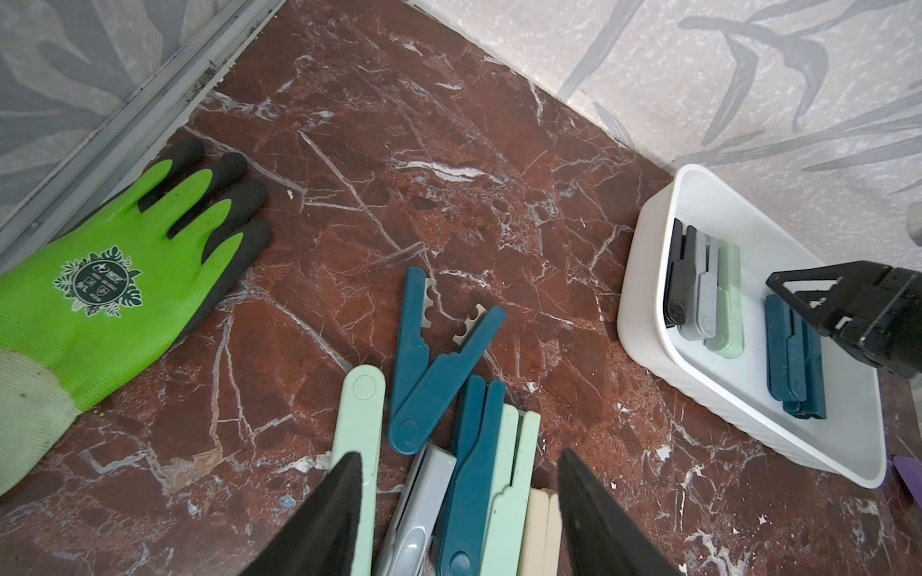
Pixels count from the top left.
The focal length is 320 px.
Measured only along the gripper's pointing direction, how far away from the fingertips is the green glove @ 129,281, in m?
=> 0.131 m
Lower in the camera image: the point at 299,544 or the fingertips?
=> the point at 299,544
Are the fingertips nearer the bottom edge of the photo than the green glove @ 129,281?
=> yes
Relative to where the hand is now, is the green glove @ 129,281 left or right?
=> left
